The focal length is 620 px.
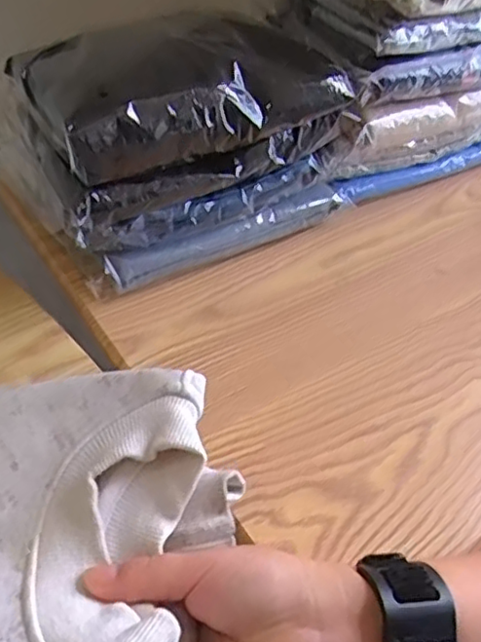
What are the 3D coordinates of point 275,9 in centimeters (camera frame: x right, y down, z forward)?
(3.5, -31.9, 62.4)

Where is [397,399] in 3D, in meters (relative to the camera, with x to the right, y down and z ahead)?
(0.125, 0.062, 0.491)

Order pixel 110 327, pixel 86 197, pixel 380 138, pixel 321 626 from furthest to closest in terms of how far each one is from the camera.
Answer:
1. pixel 380 138
2. pixel 110 327
3. pixel 86 197
4. pixel 321 626

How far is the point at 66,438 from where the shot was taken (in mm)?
345

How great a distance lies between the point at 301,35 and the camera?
0.617 meters

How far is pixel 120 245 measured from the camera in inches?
20.89

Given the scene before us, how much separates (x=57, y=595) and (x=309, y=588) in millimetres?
114

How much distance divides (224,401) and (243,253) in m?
0.174

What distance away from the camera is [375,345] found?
0.531 m

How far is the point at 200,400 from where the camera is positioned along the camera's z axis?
34.4 cm

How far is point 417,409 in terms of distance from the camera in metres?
0.481

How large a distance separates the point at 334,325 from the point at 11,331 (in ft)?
0.895

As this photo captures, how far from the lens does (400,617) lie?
26.8cm

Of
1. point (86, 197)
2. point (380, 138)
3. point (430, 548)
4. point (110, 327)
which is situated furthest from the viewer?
point (380, 138)

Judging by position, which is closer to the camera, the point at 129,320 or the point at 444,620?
the point at 444,620

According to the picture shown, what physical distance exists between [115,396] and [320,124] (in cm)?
33.9

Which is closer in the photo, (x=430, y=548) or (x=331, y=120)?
(x=430, y=548)

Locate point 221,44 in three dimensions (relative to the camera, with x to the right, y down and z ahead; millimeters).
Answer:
(-16, -241, 534)

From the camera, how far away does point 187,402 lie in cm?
33.9

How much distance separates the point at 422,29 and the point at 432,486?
40.1 centimetres

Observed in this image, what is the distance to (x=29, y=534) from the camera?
0.317 metres

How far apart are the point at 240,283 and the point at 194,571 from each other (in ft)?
1.070

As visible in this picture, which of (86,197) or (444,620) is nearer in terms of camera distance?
(444,620)
